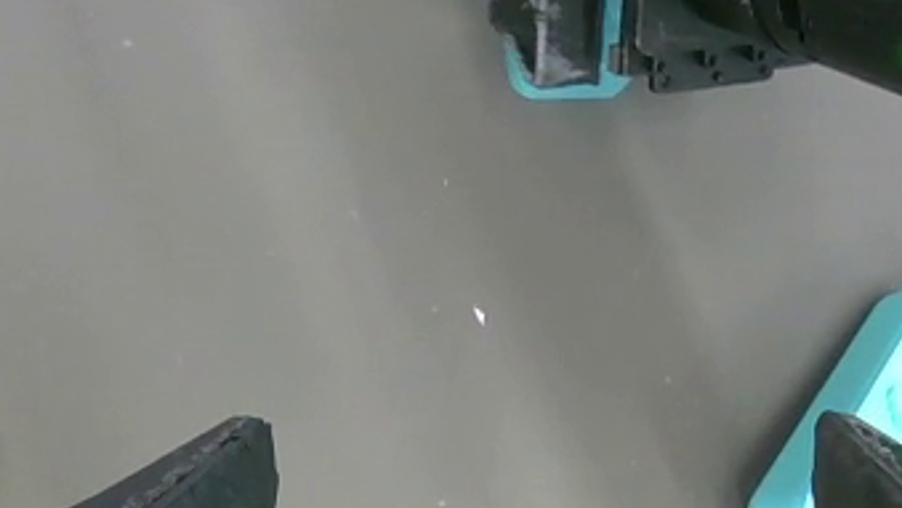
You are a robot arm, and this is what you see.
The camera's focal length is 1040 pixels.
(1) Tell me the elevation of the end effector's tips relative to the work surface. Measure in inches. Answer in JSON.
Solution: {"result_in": 8.9}
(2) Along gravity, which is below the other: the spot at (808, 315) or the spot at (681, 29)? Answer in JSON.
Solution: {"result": "spot at (808, 315)"}
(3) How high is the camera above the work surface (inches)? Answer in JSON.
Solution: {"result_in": 14.5}
